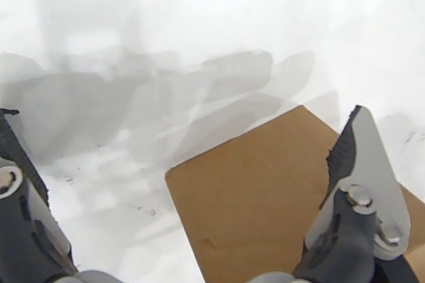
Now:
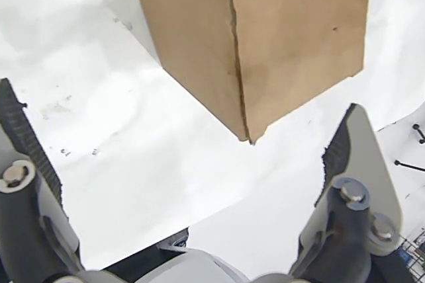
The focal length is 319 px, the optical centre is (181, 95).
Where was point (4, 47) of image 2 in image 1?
hidden
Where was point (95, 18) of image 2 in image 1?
[116, 208]
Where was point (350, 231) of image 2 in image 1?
on the gripper
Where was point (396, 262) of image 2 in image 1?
on the gripper
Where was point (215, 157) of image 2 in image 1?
out of view
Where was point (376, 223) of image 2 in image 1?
on the gripper
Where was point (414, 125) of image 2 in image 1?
out of view
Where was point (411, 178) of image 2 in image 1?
out of view
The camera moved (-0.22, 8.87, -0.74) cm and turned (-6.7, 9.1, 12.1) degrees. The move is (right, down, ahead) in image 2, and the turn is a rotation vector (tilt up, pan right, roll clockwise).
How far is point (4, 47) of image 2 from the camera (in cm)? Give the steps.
Match in image 1: hidden, so can't triangulate
Depth by eye ≈ 15.1 cm
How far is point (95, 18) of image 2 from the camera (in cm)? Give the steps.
Match in image 1: (116, 208)
Lens distortion: small
Without the rotation = (116, 208) rotated by (6.7, -9.1, -12.1) degrees = (87, 188)
Parallax in y = 188 - 18 = 170 px
Pixels from centre = 188 - 95 = 93 px
Depth = (focal length * move down - pixels from centre * move ahead) / parallax = (319 * 8.87 - 93 * (-0.74)) / 170 = (2829.53 - (-68.82)) / 170 = 2898.35 / 170 = 17.0 cm
